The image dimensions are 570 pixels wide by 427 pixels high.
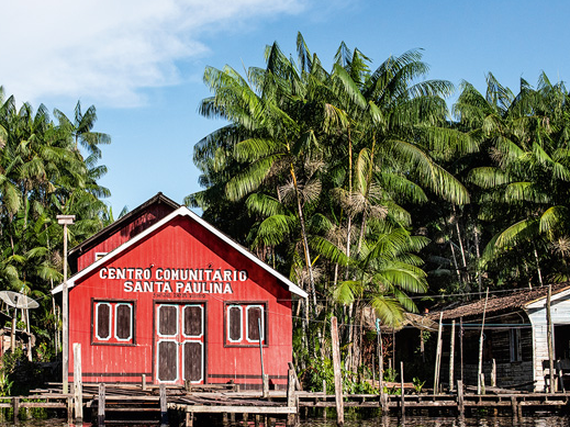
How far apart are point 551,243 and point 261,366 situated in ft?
72.8

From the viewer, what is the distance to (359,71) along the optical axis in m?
40.1

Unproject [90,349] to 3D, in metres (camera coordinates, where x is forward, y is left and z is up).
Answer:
(31.50, 6.91, -4.85)

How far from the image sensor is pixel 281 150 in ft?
129

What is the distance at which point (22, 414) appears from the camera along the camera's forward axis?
97.3 ft

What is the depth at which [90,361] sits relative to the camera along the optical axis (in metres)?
31.5

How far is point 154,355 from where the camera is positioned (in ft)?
104

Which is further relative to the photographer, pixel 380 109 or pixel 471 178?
pixel 471 178

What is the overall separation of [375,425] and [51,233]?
26194mm

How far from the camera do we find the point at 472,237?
57.5 metres

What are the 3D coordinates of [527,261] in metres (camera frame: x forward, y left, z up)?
(48.95, -12.59, -2.57)

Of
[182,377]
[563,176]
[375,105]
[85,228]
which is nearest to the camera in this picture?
[182,377]

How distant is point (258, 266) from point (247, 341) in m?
2.79

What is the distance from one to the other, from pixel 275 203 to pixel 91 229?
19466 millimetres

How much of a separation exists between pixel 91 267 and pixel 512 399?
1573 centimetres

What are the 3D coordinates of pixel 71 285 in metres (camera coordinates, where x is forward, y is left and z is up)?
(31.26, 7.51, -2.55)

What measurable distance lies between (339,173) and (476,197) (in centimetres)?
1503

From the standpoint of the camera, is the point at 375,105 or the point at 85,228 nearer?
the point at 375,105

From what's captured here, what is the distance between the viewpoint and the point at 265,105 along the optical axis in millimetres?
38802

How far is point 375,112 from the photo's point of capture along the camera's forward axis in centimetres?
3798

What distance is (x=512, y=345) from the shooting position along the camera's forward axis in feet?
130

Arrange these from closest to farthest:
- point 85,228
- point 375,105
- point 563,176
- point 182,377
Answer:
point 182,377
point 375,105
point 563,176
point 85,228

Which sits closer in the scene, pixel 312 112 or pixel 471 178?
pixel 312 112
